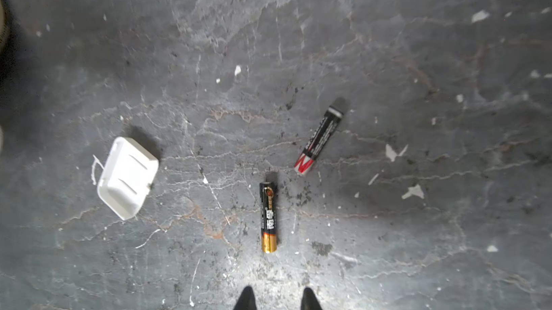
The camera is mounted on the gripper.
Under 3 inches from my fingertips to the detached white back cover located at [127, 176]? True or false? False.
